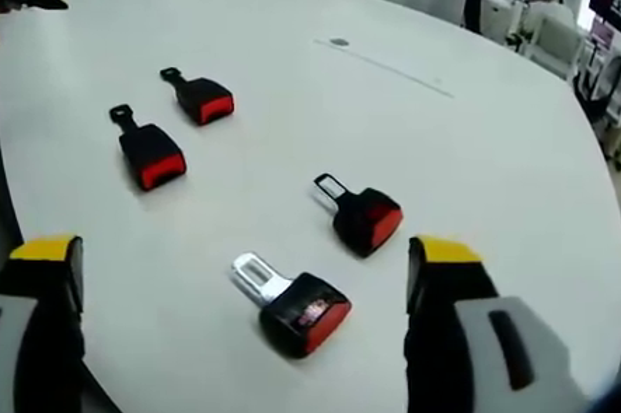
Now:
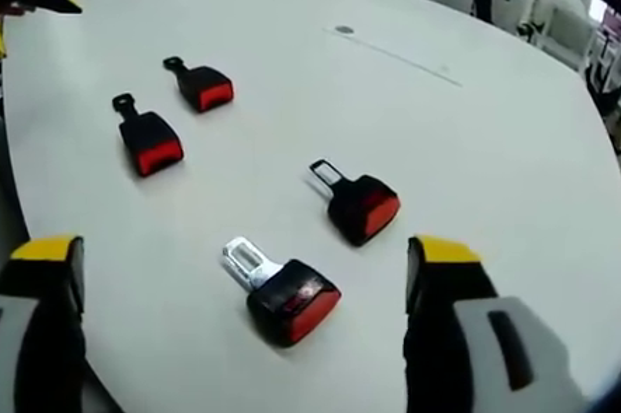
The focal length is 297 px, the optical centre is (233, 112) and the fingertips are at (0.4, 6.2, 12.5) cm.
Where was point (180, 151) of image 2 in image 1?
[183, 165]
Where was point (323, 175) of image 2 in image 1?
[327, 189]
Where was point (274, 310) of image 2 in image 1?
[289, 323]
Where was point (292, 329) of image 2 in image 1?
[306, 341]
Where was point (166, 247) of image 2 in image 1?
[172, 263]
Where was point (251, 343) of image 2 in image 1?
[263, 356]
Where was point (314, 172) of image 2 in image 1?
[319, 186]
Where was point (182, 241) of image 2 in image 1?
[188, 257]
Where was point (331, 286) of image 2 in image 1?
[342, 297]
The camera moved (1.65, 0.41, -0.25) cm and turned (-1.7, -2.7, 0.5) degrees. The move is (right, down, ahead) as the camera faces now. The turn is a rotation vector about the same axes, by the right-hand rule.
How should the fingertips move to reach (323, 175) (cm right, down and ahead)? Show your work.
Match in image 1: (327, 189)
Lens distortion: too large to triangulate
Depth: about 25.1 cm
Right of the camera: about 8.0 cm
Down from the camera: about 5.6 cm
Offset = (right, down, depth) - fingertips = (8.0, 5.6, 25.1) - (0.4, 6.2, 12.5) = (7.6, -0.6, 12.6) cm
Would the fingertips close on that exact spot? no
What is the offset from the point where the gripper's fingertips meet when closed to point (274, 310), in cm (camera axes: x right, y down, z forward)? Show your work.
Match in image 1: (289, 323)
Lens distortion: too large to triangulate
Depth: about 14.5 cm
Right of the camera: about 2.4 cm
Down from the camera: about 11.6 cm
Offset = (right, down, depth) - fingertips = (2.4, 11.6, 14.5) - (0.4, 6.2, 12.5) = (2.0, 5.4, 2.0) cm
Would the fingertips close on that exact spot? no
